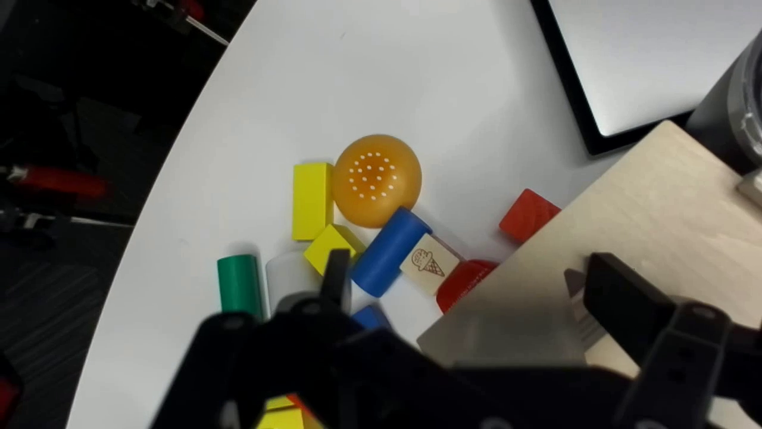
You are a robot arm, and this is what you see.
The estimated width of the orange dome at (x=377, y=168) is 67 millimetres.
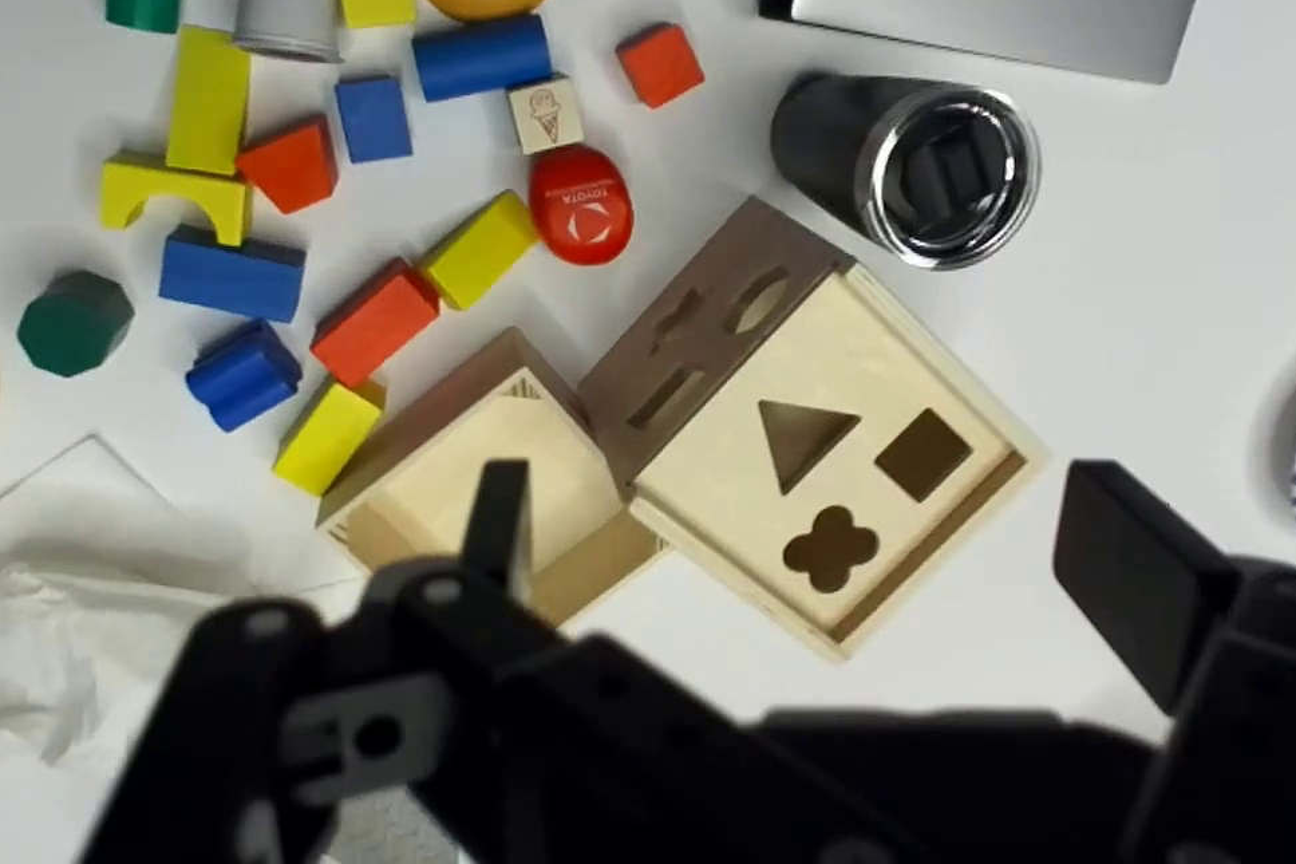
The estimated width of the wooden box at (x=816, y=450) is 188 millimetres.
